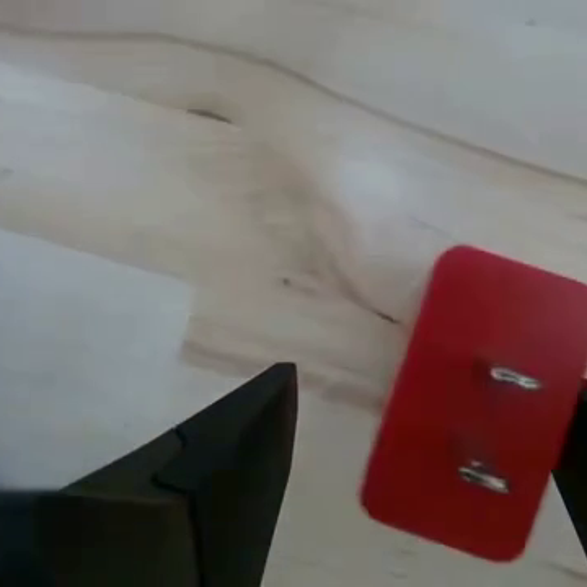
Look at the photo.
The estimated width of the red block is 2.8 centimetres.
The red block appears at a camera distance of 8.2 centimetres.
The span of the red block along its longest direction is 4.6 centimetres.
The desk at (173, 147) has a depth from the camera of 14.4 centimetres.
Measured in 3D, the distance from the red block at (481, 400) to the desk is 11.0 centimetres.
